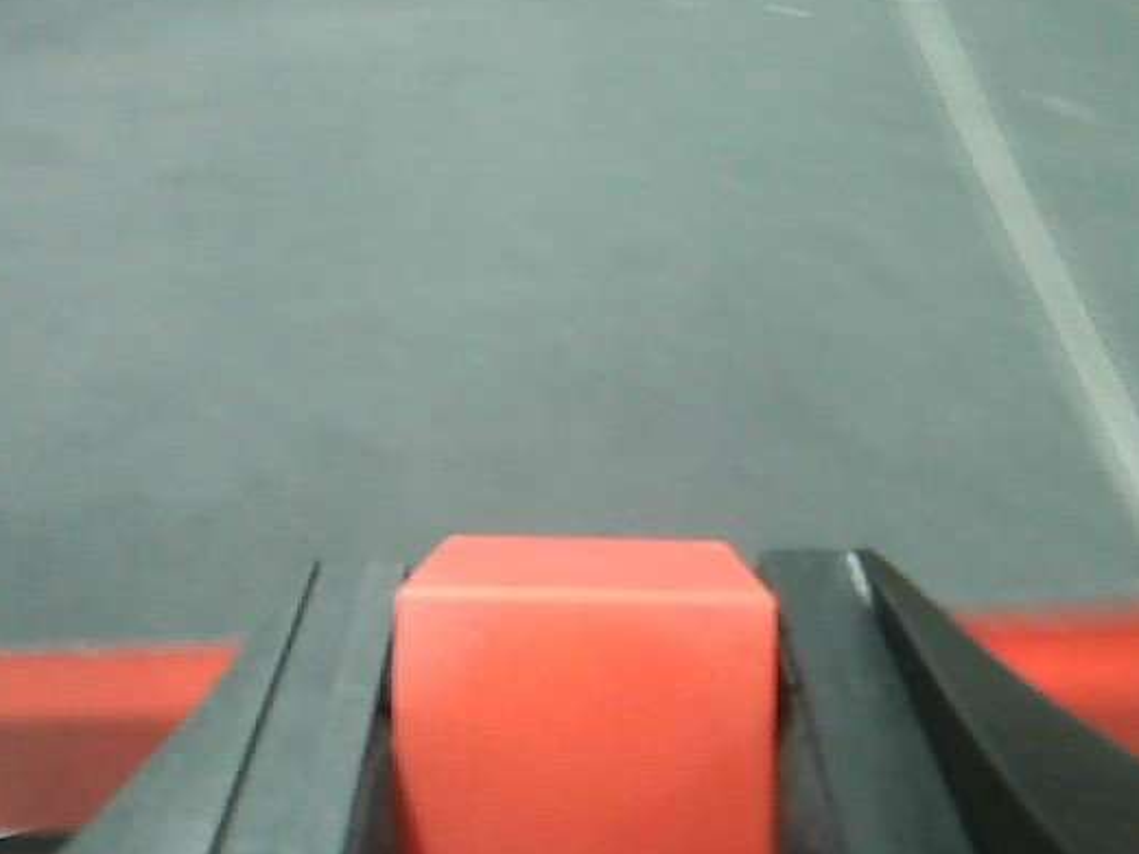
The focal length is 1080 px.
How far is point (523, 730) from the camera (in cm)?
9.5
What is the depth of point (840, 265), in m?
0.650
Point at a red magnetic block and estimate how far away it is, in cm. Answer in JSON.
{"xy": [582, 684], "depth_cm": 9.5}
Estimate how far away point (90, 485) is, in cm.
54.6
